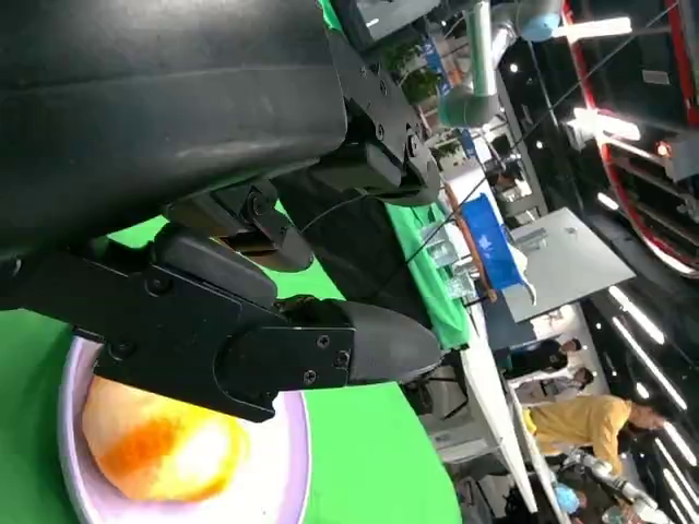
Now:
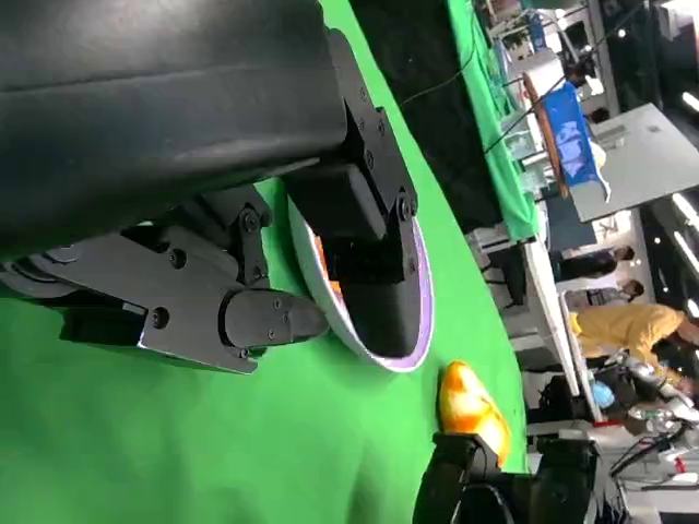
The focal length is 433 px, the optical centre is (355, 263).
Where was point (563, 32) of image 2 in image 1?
[489, 143]
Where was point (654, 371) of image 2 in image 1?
[613, 470]
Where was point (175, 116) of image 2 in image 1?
on the gripper
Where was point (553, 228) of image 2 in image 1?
[489, 330]
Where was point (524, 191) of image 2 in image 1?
[452, 297]
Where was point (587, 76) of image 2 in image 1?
[516, 180]
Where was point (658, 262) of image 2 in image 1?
[603, 347]
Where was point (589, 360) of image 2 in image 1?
[549, 459]
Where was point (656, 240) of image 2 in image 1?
[598, 326]
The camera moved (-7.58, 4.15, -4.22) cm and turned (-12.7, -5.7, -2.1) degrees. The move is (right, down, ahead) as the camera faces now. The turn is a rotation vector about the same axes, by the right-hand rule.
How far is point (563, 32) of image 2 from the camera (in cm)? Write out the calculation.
Same point in image 1: (489, 143)
Lens distortion: small
Without the rotation = (489, 143) rotated by (12.7, 5.7, 2.1) degrees = (560, 30)
Parallax in x = 560 - 563 = -3 px, too small to triangulate
Depth: about 498.8 cm
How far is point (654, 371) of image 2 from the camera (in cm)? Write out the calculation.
Same point in image 1: (613, 470)
Lens distortion: small
Without the rotation = (613, 470) rotated by (12.7, 5.7, 2.1) degrees = (645, 380)
Parallax in x = 645 - 654 = -9 px, too small to triangulate
Depth: about 212.0 cm
